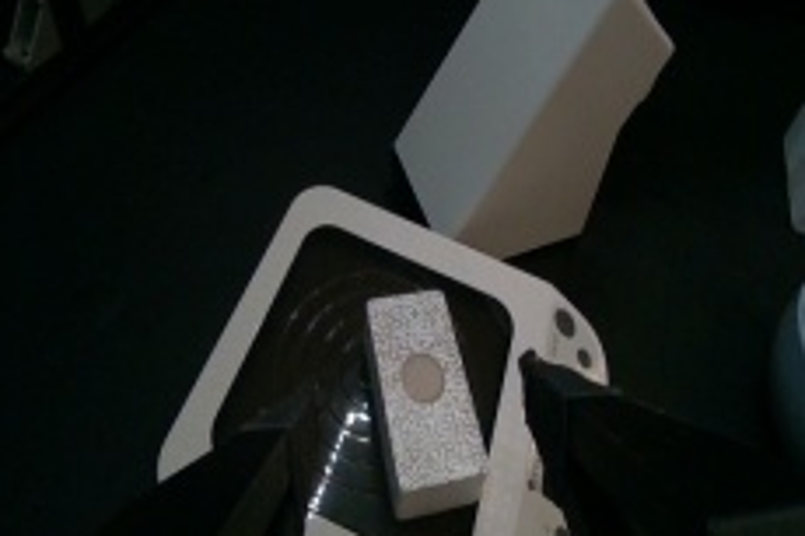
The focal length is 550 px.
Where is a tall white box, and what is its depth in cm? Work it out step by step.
Location: (537, 68)
Endpoints: (455, 40), (614, 136)
Size in the image = √((614 − 455)² + (136 − 40)²) = 186 px
Physical size ≈ 9.4 cm
Depth = focal length × physical size / size in the image = 550 × 9.4 / 186 = 27.8 cm
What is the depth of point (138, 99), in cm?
36.3
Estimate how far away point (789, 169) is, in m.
0.400
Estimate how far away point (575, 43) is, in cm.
24.9
